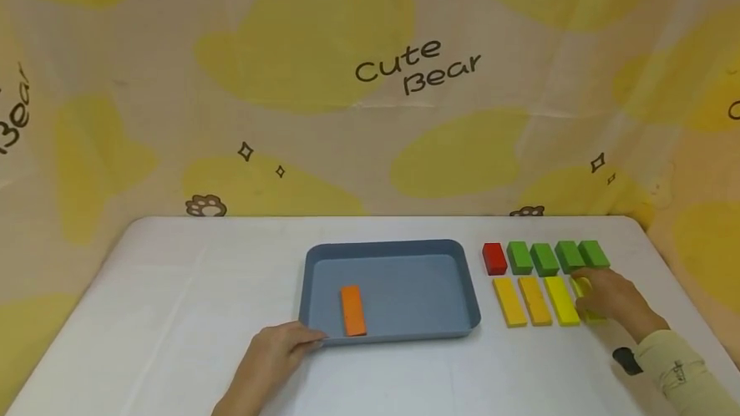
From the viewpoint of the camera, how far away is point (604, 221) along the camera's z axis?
2.547ft

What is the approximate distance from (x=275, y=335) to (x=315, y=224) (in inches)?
11.74

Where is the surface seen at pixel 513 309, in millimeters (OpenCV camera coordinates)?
(233, 182, 633)

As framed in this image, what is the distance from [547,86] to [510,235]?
0.309 m

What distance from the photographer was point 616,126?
645 millimetres

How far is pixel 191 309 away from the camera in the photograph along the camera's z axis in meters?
0.668

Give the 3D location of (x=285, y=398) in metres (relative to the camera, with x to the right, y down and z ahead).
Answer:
(-0.113, 0.285, 0.559)

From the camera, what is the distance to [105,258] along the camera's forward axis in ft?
2.404

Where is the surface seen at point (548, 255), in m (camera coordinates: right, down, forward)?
(0.322, 0.096, 0.693)

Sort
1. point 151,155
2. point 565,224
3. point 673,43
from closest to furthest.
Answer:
point 673,43 < point 151,155 < point 565,224

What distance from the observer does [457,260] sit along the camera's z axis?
71.0cm

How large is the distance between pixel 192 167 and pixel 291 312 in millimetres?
326

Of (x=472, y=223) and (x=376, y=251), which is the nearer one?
(x=376, y=251)

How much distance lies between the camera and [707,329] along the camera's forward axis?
1.979ft

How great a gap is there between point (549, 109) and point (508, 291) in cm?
34.1

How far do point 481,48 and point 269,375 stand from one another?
1.812 ft

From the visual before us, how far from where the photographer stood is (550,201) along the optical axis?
76.9cm

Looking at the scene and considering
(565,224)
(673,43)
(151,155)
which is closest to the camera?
(673,43)

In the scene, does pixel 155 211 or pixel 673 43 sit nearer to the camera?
pixel 673 43

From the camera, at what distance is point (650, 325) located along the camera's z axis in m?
0.479

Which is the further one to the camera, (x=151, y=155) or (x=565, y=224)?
(x=565, y=224)

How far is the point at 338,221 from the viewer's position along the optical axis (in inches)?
31.07

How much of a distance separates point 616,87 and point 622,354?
1.463 feet
